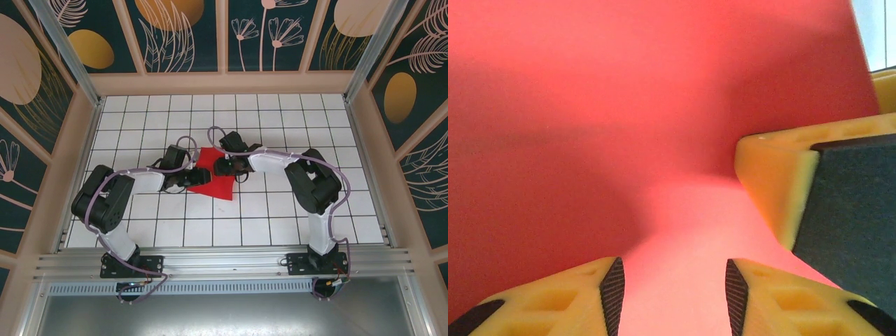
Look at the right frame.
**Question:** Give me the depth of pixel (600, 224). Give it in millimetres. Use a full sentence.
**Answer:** The camera's distance to pixel (600, 224) comes out to 96 mm.

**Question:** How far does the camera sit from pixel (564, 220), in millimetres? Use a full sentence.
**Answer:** In camera coordinates, pixel (564, 220) has a depth of 88 mm.

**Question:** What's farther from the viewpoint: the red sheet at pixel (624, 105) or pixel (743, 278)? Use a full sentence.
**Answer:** Of the red sheet at pixel (624, 105) and pixel (743, 278), the one farther from the camera is the red sheet at pixel (624, 105).

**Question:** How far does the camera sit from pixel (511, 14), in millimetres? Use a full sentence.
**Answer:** Looking through the camera, pixel (511, 14) is about 77 mm away.

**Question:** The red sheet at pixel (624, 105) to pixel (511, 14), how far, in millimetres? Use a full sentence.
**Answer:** As the crow flies, the red sheet at pixel (624, 105) to pixel (511, 14) is 41 mm.

